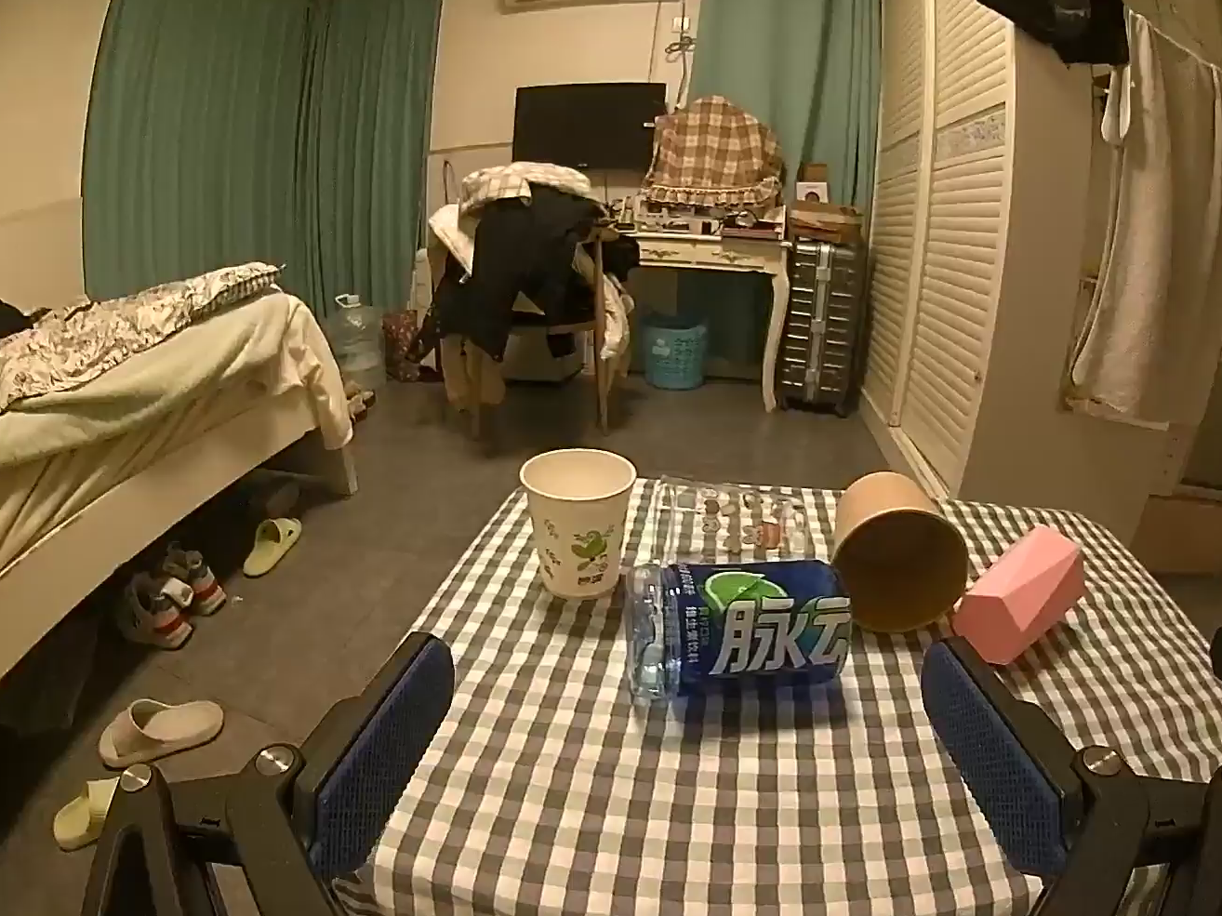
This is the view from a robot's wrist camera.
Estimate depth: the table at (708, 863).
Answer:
The table sits 194 millimeters from the camera.
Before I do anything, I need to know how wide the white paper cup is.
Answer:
Edge to edge, the white paper cup spans 55 millimeters.
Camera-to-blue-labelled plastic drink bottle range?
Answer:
The blue-labelled plastic drink bottle sits 259 millimeters from the camera.
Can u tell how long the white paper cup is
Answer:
Measured along its longest side, the white paper cup is about 98 millimeters.
